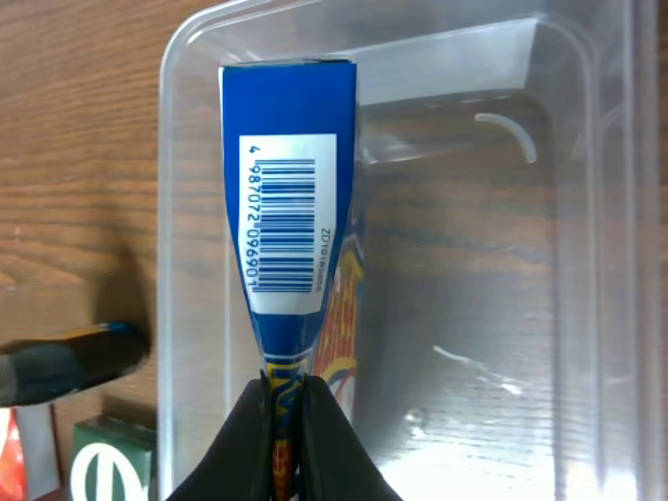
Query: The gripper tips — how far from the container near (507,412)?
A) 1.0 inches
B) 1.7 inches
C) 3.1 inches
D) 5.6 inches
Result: D)
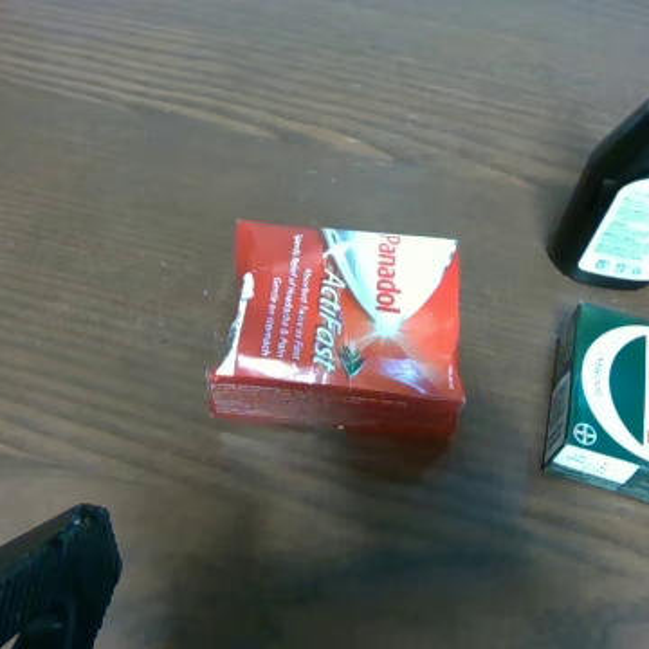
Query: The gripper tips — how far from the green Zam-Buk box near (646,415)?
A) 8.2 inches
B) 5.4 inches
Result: B)
